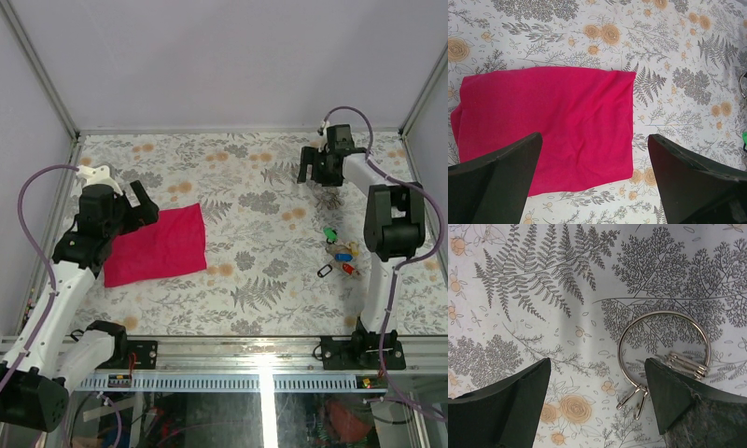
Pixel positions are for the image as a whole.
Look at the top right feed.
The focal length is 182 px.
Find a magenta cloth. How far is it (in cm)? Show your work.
Position in the image: (546, 125)
Opposite edges: (540, 193), (544, 67)
Size in the image = √((544 − 540)² + (193 − 67)²) = 126 px
Real size ≈ 21.1 cm
Distance from the camera = focal length × real size ÷ size in the image = 182 × 21.1 ÷ 126 = 30.5 cm
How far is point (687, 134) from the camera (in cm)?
42.8
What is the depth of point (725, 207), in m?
0.06
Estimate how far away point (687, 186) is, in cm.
8.7
